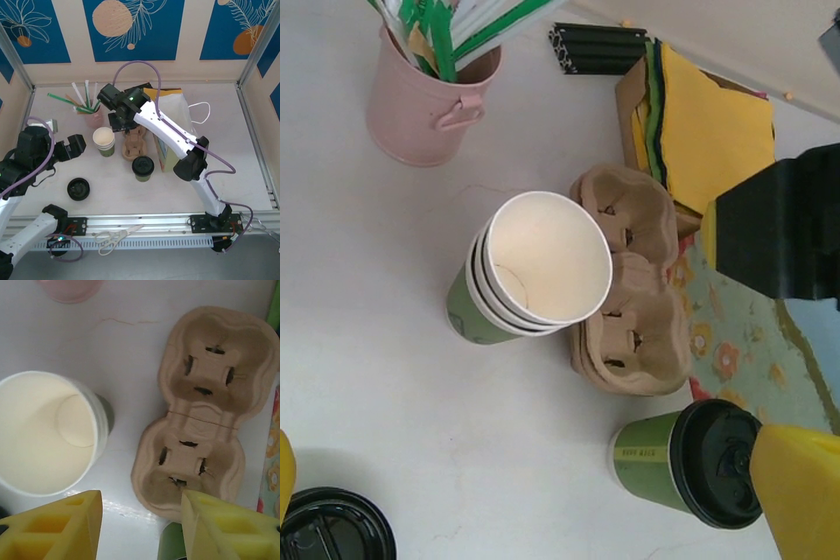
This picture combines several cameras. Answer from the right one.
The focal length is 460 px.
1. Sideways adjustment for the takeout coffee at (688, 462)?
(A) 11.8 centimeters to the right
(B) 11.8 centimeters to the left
A
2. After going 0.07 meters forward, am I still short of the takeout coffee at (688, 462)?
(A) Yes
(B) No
A
